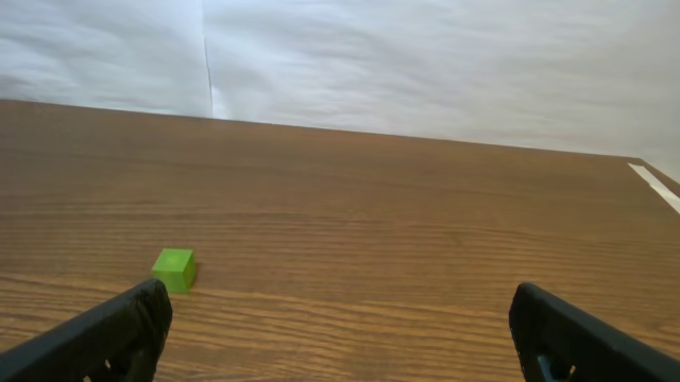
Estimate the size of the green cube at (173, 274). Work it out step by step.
True size ~ 3.6 cm
Endpoints: (173, 249), (173, 291)
Size in the image = 291 - 249 = 42 px
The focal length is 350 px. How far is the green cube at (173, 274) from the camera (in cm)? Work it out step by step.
Distance = focal length * true size / size in the image = 350 * 3.6 / 42 = 30.0 cm
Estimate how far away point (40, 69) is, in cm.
59.2
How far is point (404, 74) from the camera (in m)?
0.582
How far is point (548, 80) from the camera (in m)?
0.583
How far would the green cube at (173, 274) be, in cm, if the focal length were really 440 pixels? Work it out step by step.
Distance = focal length * true size / size in the image = 440 * 3.6 / 42 = 37.7 cm
